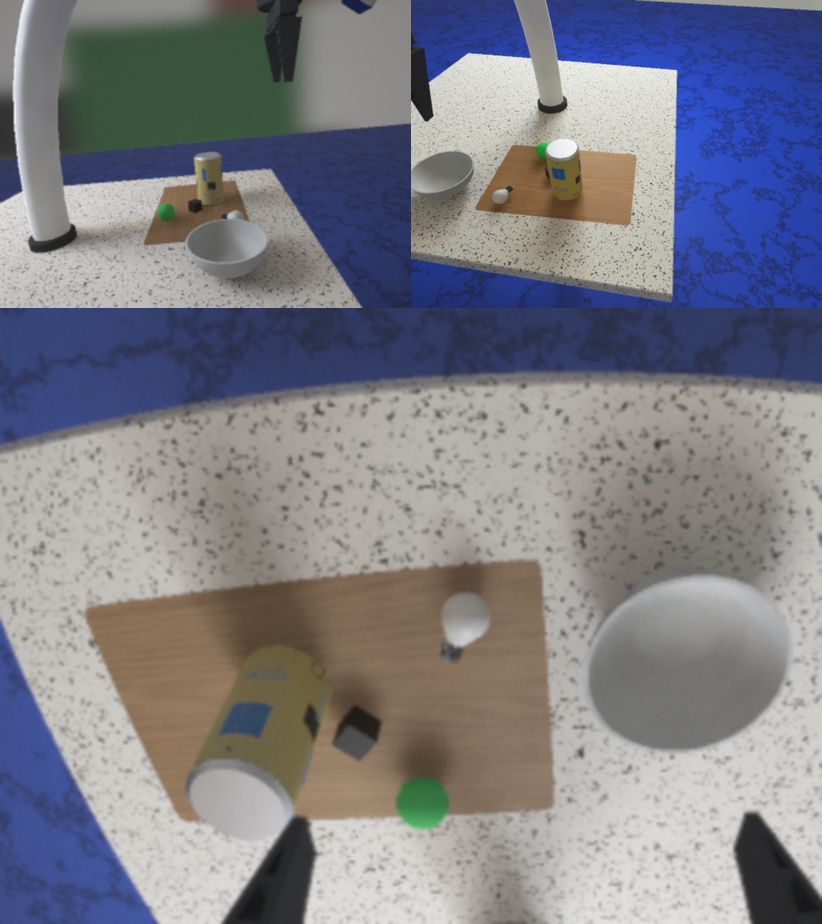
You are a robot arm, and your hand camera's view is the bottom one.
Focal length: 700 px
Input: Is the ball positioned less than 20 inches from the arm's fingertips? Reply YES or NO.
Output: YES
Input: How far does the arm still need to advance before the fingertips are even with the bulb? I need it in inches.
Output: 9.8 inches from the fingertips.
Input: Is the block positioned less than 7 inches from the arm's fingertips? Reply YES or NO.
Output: NO
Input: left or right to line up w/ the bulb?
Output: Easy: left.
